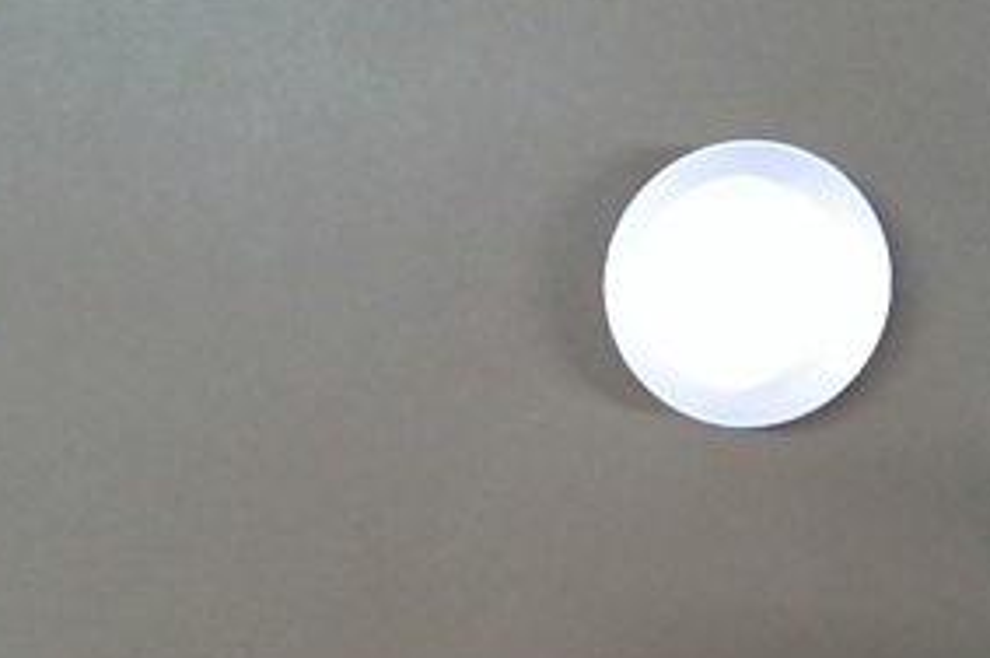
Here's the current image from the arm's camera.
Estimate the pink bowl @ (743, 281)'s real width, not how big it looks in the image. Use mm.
125 mm.
